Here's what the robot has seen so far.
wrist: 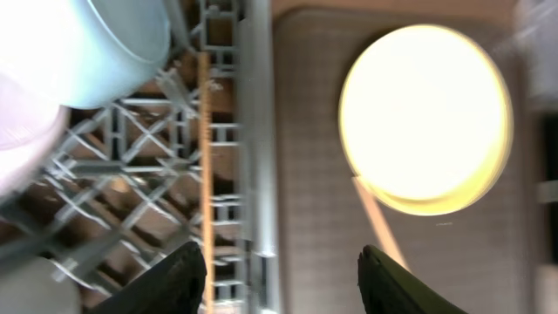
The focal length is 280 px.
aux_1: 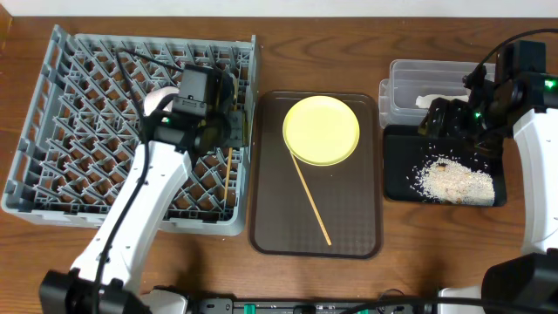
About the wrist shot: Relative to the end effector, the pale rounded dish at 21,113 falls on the left.
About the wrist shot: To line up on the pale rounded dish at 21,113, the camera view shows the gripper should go up.
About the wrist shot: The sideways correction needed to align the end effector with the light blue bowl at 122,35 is 8 cm left.
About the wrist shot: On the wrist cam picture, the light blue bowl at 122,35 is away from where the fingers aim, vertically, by 7 cm up.
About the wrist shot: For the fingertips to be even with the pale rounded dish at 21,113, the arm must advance 8 cm.
